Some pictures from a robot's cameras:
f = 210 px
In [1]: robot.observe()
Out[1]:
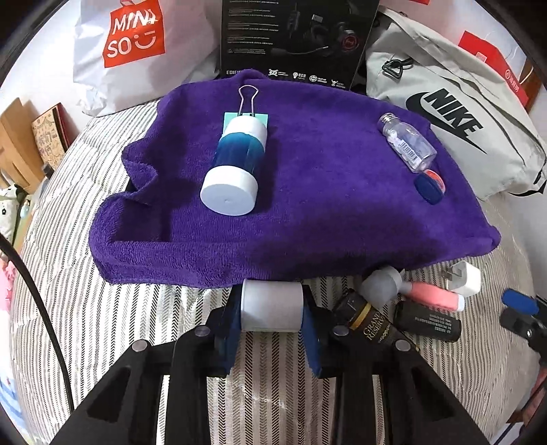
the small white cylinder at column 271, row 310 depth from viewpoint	3.9 inches.
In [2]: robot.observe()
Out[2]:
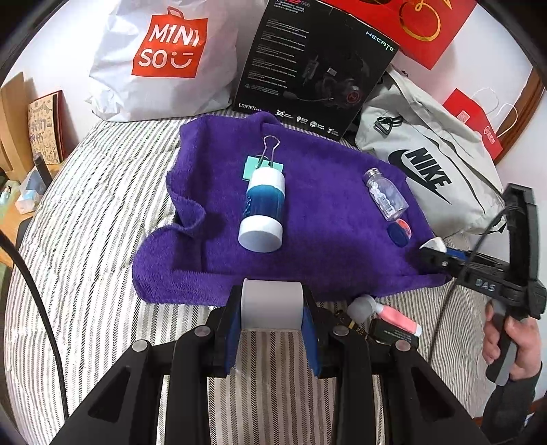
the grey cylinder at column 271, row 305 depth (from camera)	3.9 inches.
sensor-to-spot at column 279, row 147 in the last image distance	10.0 inches.
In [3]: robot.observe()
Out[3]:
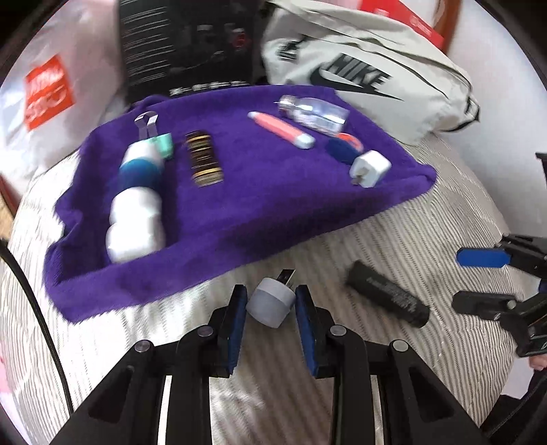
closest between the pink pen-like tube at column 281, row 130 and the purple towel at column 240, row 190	The purple towel.
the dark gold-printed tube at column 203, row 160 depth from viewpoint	6.6 inches.
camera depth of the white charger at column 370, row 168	6.7 inches.
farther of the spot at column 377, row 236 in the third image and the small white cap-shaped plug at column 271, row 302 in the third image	The spot at column 377, row 236 in the third image.
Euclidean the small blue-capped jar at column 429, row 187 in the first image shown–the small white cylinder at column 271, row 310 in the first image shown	7.6 inches.
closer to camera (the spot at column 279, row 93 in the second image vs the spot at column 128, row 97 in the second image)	The spot at column 128, row 97 in the second image.
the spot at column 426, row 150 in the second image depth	10.4 inches.
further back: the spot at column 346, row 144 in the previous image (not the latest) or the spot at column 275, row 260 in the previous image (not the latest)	The spot at column 346, row 144 in the previous image (not the latest).
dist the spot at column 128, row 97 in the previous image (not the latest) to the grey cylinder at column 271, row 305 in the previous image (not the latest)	11.8 inches.
